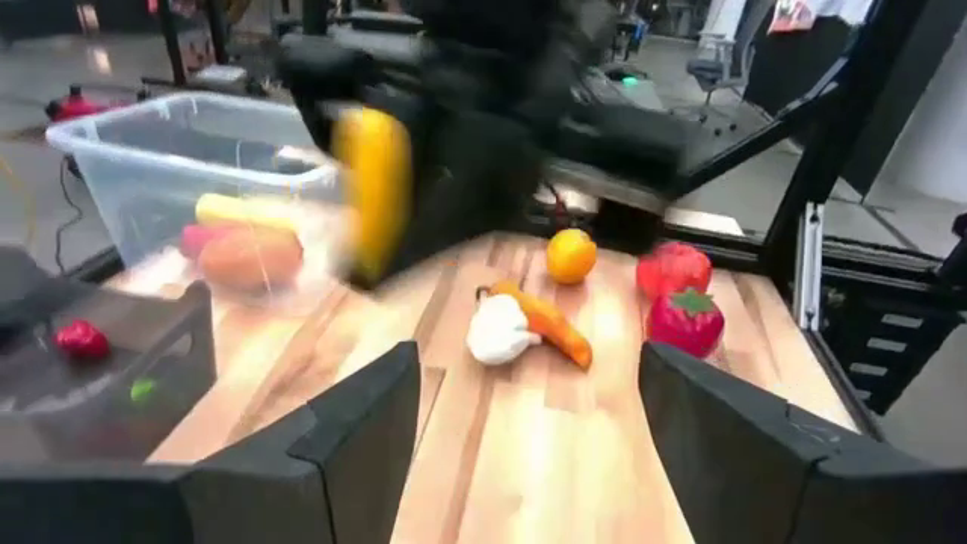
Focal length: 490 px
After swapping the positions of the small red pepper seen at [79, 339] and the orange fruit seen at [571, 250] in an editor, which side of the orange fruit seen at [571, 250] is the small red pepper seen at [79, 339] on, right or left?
right
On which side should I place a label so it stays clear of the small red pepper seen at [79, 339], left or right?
right
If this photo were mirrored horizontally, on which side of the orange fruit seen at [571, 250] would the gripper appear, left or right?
right
